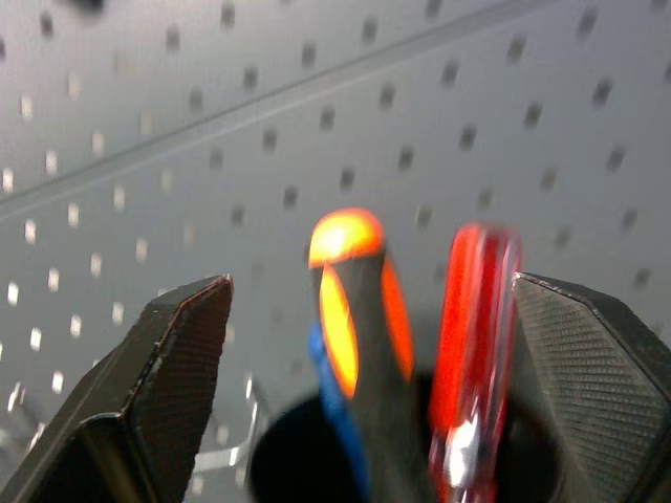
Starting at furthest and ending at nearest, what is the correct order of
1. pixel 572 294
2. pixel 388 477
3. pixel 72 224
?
pixel 72 224
pixel 388 477
pixel 572 294

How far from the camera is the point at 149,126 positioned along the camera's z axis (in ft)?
0.66

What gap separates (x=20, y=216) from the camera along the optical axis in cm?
22.0

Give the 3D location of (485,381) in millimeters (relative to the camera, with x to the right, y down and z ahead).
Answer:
(49, 41, 131)

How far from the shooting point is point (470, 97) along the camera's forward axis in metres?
0.18

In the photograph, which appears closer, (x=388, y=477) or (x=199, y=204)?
(x=388, y=477)

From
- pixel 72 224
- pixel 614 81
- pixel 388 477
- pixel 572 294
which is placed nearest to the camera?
pixel 572 294

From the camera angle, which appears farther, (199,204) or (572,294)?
(199,204)

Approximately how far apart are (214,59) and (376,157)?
88 mm

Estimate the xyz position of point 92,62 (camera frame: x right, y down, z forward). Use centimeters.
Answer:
(-11.6, -9.3, 19.7)

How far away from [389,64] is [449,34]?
0.090ft

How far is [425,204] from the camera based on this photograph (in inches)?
7.63

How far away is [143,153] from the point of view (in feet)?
0.67

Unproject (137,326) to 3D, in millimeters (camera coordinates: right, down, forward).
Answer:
(-35, 13, 74)

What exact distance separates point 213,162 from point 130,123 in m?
0.05

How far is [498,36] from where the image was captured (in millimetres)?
171

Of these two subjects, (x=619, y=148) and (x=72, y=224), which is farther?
(x=72, y=224)

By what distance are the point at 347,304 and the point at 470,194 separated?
9.0cm

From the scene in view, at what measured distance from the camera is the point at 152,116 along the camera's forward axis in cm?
19.9

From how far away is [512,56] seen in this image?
173 mm

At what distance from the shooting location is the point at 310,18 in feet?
0.59

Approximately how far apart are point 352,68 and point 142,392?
0.16 m

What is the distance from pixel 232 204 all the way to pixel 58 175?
0.10 m
